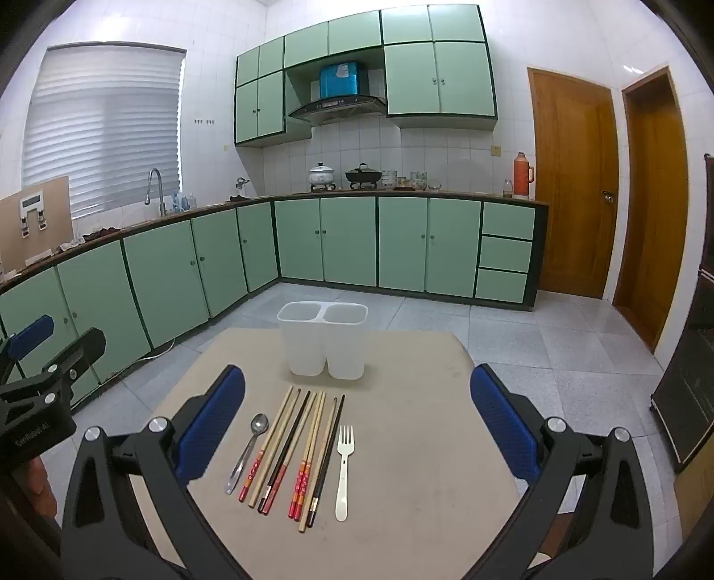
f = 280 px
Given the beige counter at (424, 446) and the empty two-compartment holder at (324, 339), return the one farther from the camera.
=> The empty two-compartment holder
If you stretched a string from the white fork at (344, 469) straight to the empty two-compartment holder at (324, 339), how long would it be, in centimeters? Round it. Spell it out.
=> Twenty-two centimetres
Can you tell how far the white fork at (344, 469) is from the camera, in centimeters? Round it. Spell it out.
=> Thirty-one centimetres
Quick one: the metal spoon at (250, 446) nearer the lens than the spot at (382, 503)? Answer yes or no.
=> No
